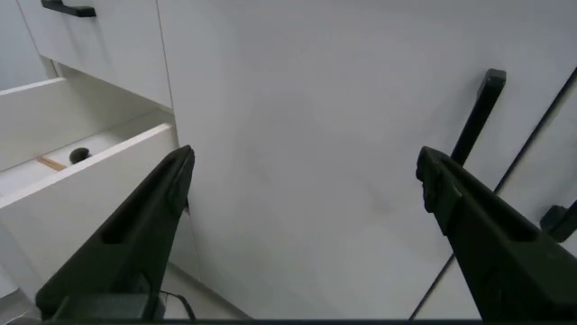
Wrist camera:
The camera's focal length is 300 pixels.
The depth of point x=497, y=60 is 19.6 centimetres.
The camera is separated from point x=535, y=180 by 22.2 centimetres.
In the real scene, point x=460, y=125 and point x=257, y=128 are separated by 20.6 centimetres, point to point.
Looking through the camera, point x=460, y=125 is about 22.7 centimetres away.
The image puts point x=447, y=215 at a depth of 10.1 centimetres.
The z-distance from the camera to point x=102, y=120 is 65.9 centimetres.
